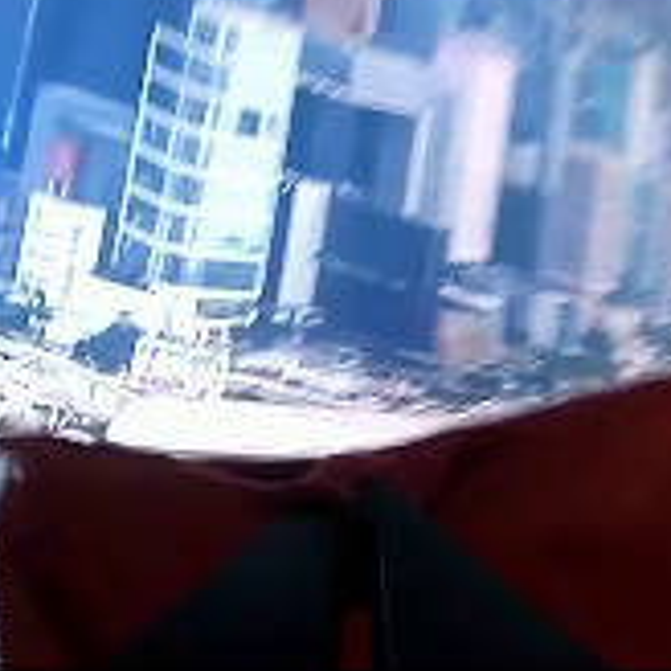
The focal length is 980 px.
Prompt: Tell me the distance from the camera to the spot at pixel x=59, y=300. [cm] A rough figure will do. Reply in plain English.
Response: From the viewpoint of this photo, the spot at pixel x=59, y=300 is 35 cm away.

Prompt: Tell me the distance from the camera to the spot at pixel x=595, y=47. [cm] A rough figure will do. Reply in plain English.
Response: From the viewpoint of this photo, the spot at pixel x=595, y=47 is 46 cm away.

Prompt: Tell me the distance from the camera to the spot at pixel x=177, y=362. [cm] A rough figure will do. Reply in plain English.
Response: From the viewpoint of this photo, the spot at pixel x=177, y=362 is 37 cm away.

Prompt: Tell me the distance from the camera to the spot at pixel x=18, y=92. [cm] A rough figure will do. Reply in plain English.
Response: From the viewpoint of this photo, the spot at pixel x=18, y=92 is 34 cm away.

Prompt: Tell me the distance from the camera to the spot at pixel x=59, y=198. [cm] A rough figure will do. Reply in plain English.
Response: From the viewpoint of this photo, the spot at pixel x=59, y=198 is 35 cm away.

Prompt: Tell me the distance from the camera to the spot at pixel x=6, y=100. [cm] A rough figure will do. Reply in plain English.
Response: From the viewpoint of this photo, the spot at pixel x=6, y=100 is 34 cm away.

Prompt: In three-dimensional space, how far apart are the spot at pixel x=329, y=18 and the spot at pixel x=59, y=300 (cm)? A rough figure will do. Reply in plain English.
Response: The direct distance between the spot at pixel x=329, y=18 and the spot at pixel x=59, y=300 works out to 15 cm.

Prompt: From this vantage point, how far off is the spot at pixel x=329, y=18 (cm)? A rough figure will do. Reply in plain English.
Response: From where the picture was taken, the spot at pixel x=329, y=18 is about 39 cm away.

